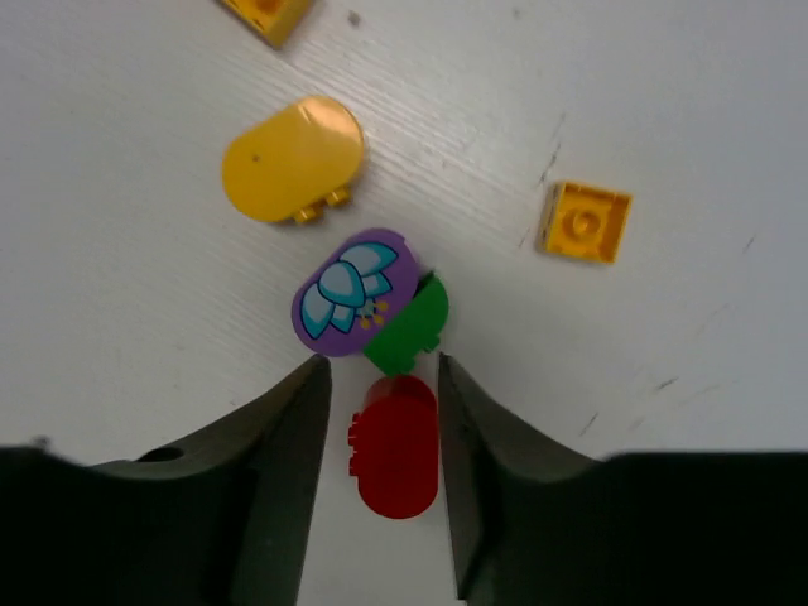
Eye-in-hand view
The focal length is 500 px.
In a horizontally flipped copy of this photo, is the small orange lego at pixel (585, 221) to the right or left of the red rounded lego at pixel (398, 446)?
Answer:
Left.
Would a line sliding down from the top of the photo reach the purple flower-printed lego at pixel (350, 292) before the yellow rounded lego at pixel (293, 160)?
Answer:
No.
